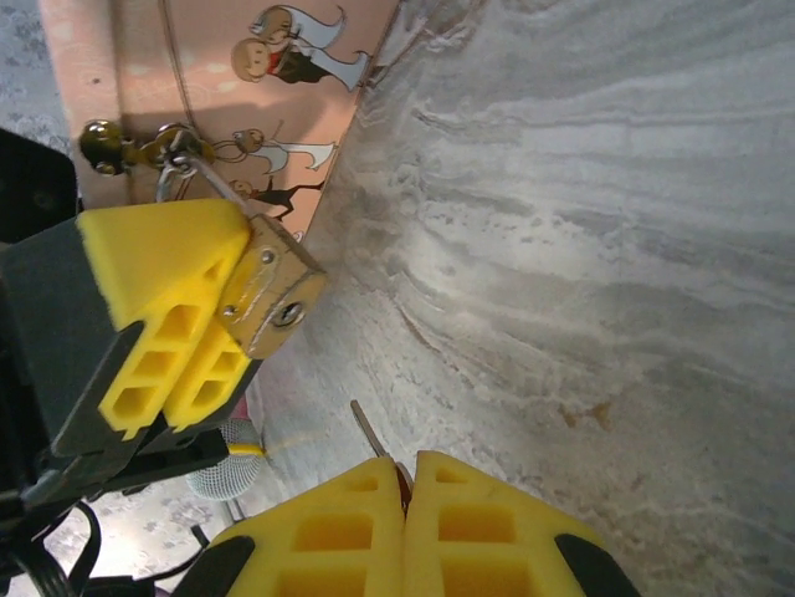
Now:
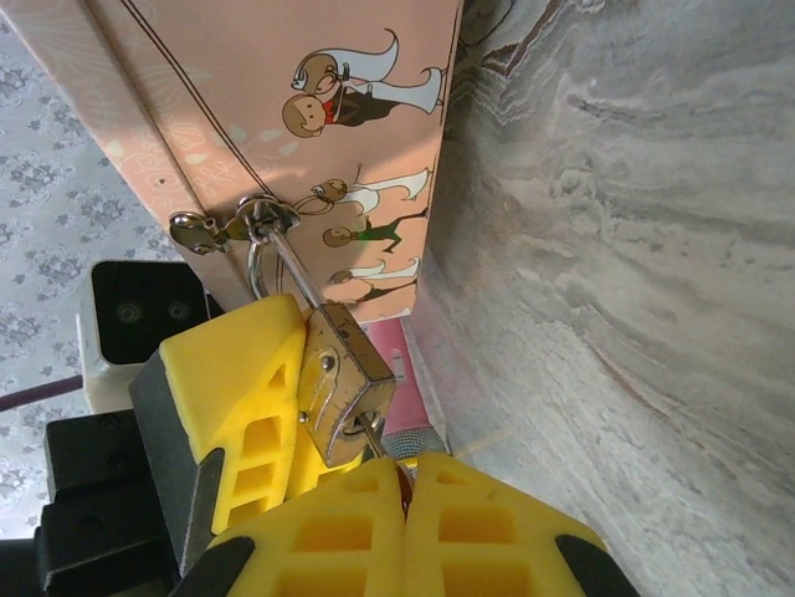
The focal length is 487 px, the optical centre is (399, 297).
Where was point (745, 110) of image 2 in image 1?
[505, 127]
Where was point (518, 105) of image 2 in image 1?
[378, 112]
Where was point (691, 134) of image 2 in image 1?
[477, 141]
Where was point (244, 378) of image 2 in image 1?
moved
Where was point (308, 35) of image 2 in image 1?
out of view
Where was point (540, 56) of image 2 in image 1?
[399, 77]
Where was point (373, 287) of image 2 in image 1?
hidden
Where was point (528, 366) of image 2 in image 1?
[349, 335]
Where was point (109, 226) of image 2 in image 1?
out of view
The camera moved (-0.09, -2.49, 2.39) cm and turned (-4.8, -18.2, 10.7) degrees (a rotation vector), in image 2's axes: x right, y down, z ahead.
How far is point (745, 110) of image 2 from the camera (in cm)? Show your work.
Match in image 1: (505, 127)
Lens distortion: small
Corrected for the turn = (505, 127) rotated by (4.8, 18.2, -10.7) degrees = (647, 19)
Disparity in x = 647 - 745 = -98 px
Pixels from centre = 647 - 399 = 248 px
Depth = (focal length * move right - pixels from centre * move ahead) / disparity = (487 * (-0.09) - 248 * 2.39) / (-98) = (-43.83 - 592.72) / (-98) = -636.55 / (-98) = 6.5 cm
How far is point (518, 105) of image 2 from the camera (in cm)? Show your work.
Match in image 1: (378, 112)
Lens distortion: small
Corrected for the turn = (378, 112) rotated by (4.8, 18.2, -10.7) degrees = (496, 51)
Disparity in y = 51 - 105 = -54 px
Pixels from centre = 51 - 297 = -246 px
Depth = (focal length * move down - pixels from centre * move ahead) / disparity = (487 * (-2.49) - (-246) * 2.39) / (-54) = (-1212.63 - (-587.94)) / (-54) = -624.69 / (-54) = 11.6 cm
